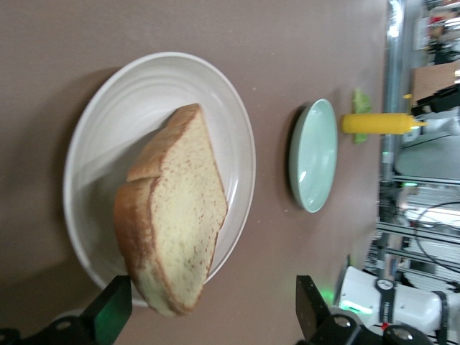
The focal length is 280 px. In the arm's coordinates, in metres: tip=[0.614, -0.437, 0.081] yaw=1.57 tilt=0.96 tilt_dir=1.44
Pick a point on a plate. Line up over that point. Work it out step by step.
Plate: pixel (313, 144)
Spot straight below the gripper: (185, 269)
Offset right in the picture ≈ 0.407 m
Offset up in the picture ≈ 0.045 m
Picture right, in the arm's axes = (cos(yaw), sin(yaw)) = (cos(1.57), sin(1.57)) = (0.001, 1.000)
Picture up, in the arm's axes = (-sin(yaw), cos(yaw)) = (-1.000, 0.001)
Move = offset right × picture right + offset up × picture up = 0.407 × (0.001, 1.000) + 0.045 × (-1.000, 0.001) = (-0.045, 0.407) m
Goal = tip + move = (0.614, -0.437) + (-0.045, 0.407) = (0.569, -0.030) m
Length of the move = √((-0.045)² + 0.407²) = 0.409 m
Lined up to begin with (within 0.02 m)? 0.409 ≥ 0.02, so no
